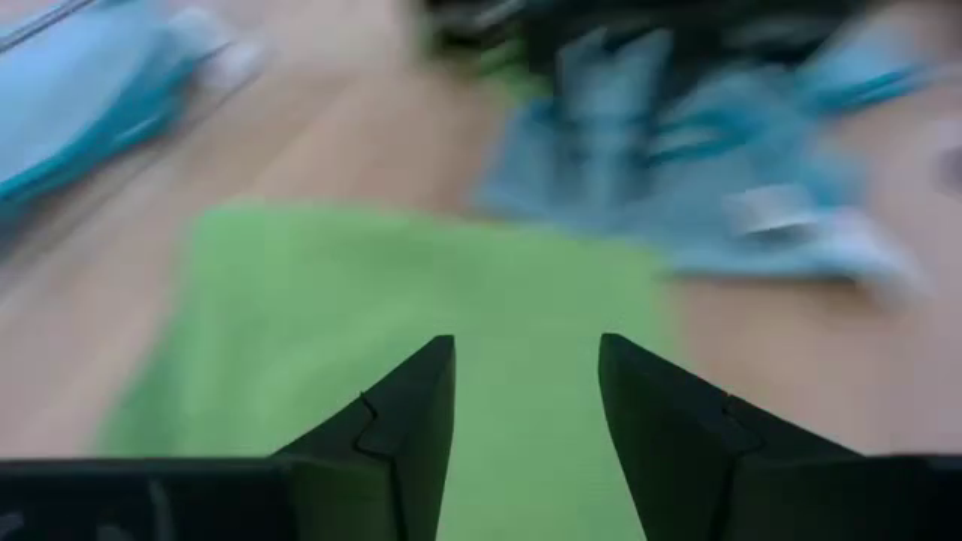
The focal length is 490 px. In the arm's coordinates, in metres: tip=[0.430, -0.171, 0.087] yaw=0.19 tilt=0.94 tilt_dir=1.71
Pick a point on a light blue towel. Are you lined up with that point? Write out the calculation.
Light blue towel: pixel (737, 143)
Going straight down, the gripper lands at: (494, 459)
Gap right in the picture ~ 0.133 m
Gap up in the picture ~ 0.162 m
Picture right, in the arm's axes = (cos(yaw), sin(yaw)) = (cos(0.19), sin(0.19)) = (0.982, 0.189)
Picture up, in the arm's axes = (-sin(yaw), cos(yaw)) = (-0.189, 0.982)
Move = gap right * picture right + gap up * picture up = 0.133 * (0.982, 0.189) + 0.162 * (-0.189, 0.982) = (0.100, 0.184) m
Target = tip + move = (0.430, -0.171) + (0.100, 0.184) = (0.530, 0.013) m
Length of the move = sqrt(0.100**2 + 0.184**2) = 0.209 m
Lined up (within 0.02 m)? 0.209 >= 0.02, so no
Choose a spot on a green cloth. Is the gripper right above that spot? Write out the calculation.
Green cloth: pixel (322, 287)
Going straight down, the gripper lands at: (494, 459)
Gap right in the picture ~ -0.080 m
Gap up in the picture ~ 0.076 m
Picture right, in the arm's axes = (cos(yaw), sin(yaw)) = (cos(0.19), sin(0.19)) = (0.982, 0.189)
Picture up, in the arm's axes = (-sin(yaw), cos(yaw)) = (-0.189, 0.982)
Move = gap right * picture right + gap up * picture up = -0.080 * (0.982, 0.189) + 0.076 * (-0.189, 0.982) = (-0.093, 0.060) m
Target = tip + move = (0.430, -0.171) + (-0.093, 0.060) = (0.337, -0.111) m
Length of the move = sqrt((-0.093)**2 + 0.060**2) = 0.111 m
Lined up (within 0.02 m)? 0.111 >= 0.02, so no
